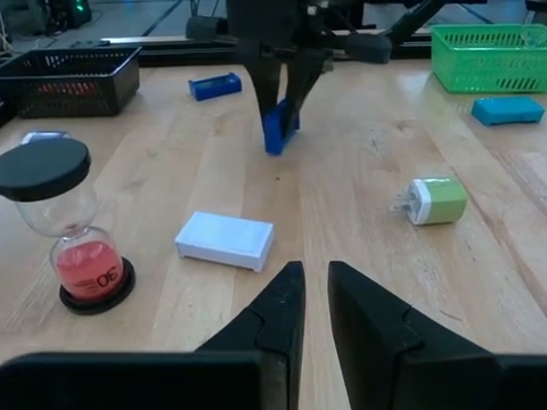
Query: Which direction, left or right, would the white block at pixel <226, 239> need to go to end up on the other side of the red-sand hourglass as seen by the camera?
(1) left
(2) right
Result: (1)
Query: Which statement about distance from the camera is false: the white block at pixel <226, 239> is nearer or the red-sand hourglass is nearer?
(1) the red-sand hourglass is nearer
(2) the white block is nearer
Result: (2)
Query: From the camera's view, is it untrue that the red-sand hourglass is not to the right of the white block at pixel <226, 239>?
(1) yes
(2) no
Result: (2)
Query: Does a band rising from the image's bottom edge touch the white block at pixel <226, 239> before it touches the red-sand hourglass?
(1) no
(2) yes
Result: (2)
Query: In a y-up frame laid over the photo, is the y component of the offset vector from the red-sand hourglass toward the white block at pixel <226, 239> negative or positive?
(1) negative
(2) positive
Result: (1)
